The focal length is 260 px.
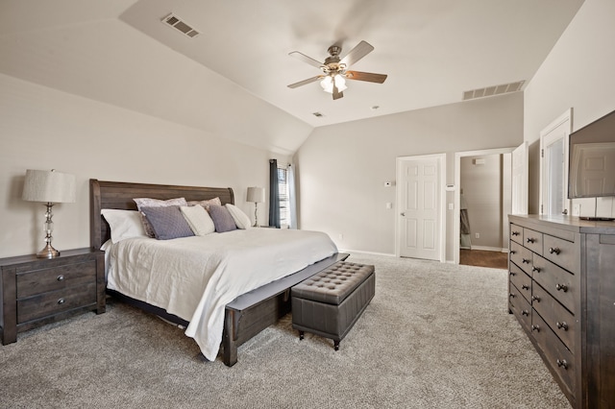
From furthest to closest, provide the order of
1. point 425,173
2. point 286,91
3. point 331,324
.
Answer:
point 425,173, point 286,91, point 331,324

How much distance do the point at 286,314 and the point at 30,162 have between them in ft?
10.5

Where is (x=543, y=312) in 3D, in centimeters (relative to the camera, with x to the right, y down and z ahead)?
(166, 76, 184)

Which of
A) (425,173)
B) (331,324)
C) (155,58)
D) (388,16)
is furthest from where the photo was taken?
(425,173)

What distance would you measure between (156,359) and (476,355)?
246 centimetres

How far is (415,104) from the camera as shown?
491 cm

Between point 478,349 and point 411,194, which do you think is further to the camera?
point 411,194

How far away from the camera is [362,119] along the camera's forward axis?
5.82 m

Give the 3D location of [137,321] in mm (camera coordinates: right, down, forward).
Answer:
(-1697, 1168, 2607)

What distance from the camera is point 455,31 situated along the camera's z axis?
8.96 ft

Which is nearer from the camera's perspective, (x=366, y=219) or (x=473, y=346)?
(x=473, y=346)

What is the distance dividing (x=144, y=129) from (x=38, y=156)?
4.08ft

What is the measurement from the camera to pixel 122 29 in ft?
8.61

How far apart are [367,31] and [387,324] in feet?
9.78

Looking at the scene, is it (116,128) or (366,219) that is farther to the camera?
(366,219)

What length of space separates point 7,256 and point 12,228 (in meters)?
0.28

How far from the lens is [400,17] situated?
8.26 feet

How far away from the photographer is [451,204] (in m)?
4.94

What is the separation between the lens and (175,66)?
3307 mm

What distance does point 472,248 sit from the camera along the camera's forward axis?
6.37 metres

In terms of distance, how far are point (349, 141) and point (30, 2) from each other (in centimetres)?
507

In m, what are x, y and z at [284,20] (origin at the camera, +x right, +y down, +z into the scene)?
(-0.22, -1.80, 2.55)

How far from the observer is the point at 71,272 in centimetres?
260
